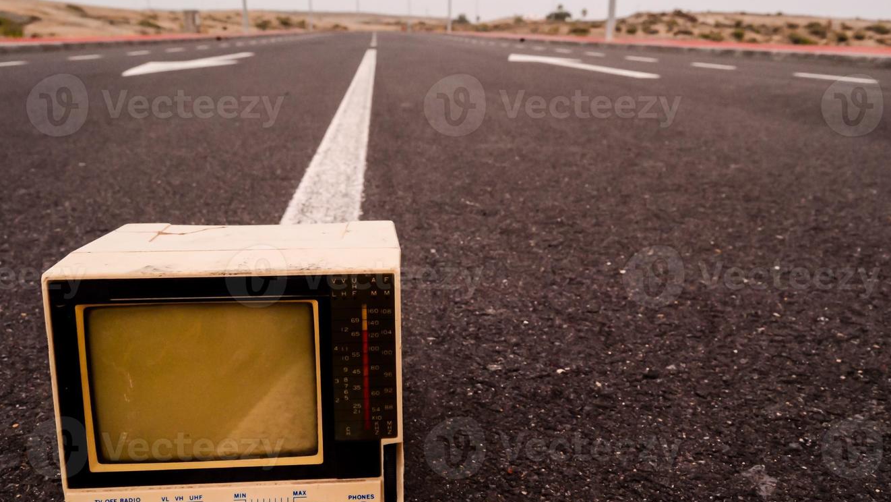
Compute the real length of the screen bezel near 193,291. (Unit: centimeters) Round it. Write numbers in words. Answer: Fifteen centimetres.
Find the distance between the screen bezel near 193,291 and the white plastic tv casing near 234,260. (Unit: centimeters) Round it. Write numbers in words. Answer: Two centimetres.
